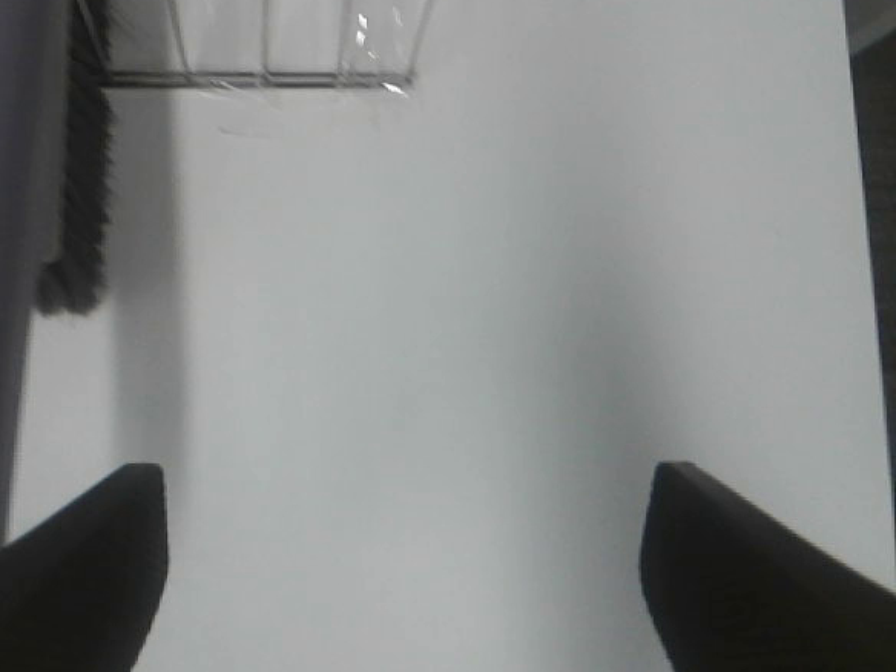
### which way to nudge the arm for the brush handle located at (0, 192), left or right
left

### which way in the cam pic up or down so the jaws face the brush handle located at (0, 192)
up

### How far is the brush handle located at (0, 192) beyond where the jaws currently end, along the gripper axis? No need to be exact.
14 centimetres

